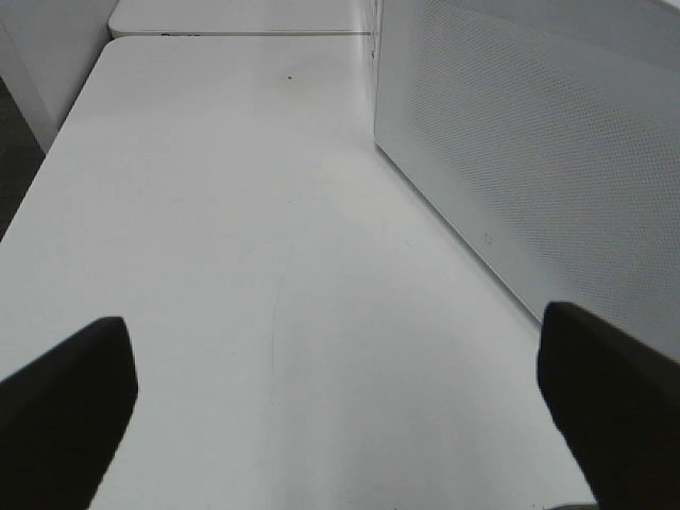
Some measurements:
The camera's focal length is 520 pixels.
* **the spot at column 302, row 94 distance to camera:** 62.0 cm
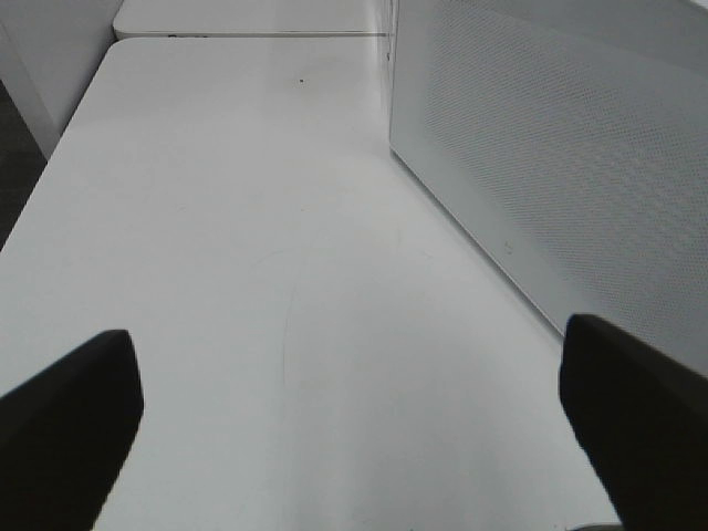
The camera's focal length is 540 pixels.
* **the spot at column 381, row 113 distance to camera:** 60.0 cm
